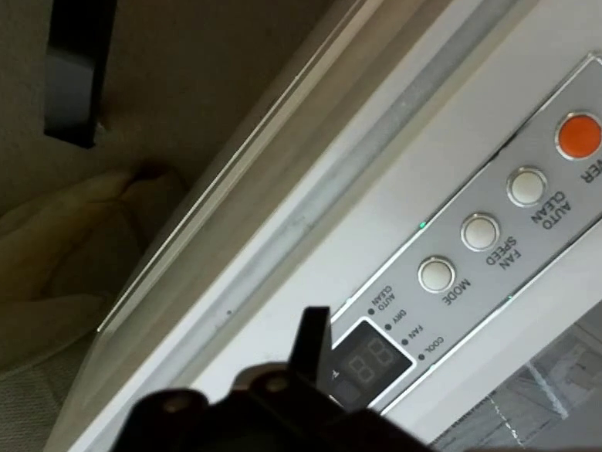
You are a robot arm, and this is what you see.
Can you measure the orange power button located at (x=580, y=136) to the dark display located at (x=365, y=362)?
(A) 6.8 cm
(B) 13.0 cm
Answer: (B)
i need the depth for the orange power button located at (x=580, y=136)
(A) 19.9 cm
(B) 28.7 cm
Answer: (A)
Range to the dark display located at (x=365, y=362)?
(A) 24.9 cm
(B) 15.1 cm
Answer: (A)
